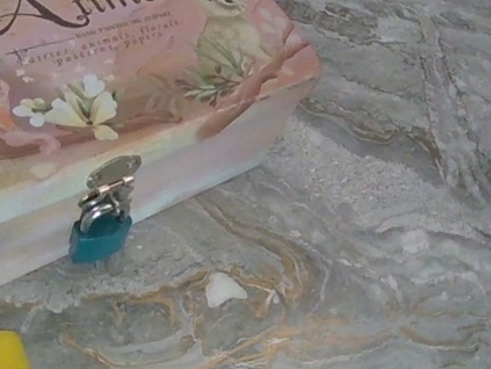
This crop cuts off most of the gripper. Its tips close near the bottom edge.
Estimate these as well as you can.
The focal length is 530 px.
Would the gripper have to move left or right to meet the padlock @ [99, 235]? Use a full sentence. Relative to my fingers, the padlock @ [99, 235] is on my left.
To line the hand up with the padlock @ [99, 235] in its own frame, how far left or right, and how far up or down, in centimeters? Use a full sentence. In gripper coordinates, pointing the fingers straight at the padlock @ [99, 235] calls for a shift of 8.0 cm to the left and 5.6 cm down.
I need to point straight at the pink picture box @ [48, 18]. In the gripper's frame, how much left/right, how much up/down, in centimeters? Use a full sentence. Aligning the claw with the pink picture box @ [48, 18] in the tool frame takes 9.9 cm to the left and 3.1 cm up.
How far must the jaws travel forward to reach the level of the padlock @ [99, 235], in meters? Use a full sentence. Counting only the direction the gripper points, the padlock @ [99, 235] is ahead of the jaw tips by 0.124 m.
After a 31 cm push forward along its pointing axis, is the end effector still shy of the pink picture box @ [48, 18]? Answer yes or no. No
